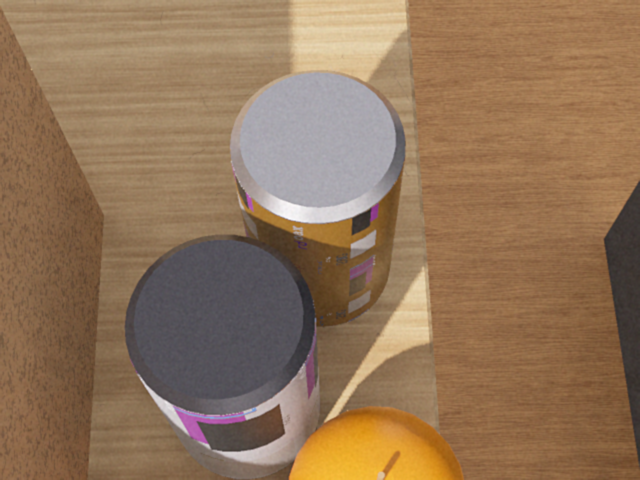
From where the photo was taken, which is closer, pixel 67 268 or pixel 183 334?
pixel 183 334

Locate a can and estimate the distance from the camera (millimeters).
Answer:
(228, 352), 326 millimeters

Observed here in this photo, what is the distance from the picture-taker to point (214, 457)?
0.39 metres

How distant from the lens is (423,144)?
1348mm

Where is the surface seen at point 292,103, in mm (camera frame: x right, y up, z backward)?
(-10, 52, -367)

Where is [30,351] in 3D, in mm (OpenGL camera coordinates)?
(-105, -41, -353)

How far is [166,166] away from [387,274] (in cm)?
13.0

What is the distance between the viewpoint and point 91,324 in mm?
449

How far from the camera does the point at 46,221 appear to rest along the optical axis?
381mm

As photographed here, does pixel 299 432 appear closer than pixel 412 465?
No

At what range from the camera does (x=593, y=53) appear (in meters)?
1.41

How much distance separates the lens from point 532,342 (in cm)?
122.7

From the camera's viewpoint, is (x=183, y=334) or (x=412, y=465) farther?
(x=412, y=465)

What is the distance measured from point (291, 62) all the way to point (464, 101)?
2.917 ft

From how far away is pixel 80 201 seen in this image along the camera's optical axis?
0.44 m

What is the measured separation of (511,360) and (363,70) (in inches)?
30.37

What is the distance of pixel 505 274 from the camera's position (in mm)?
1266

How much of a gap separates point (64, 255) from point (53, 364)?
0.05m
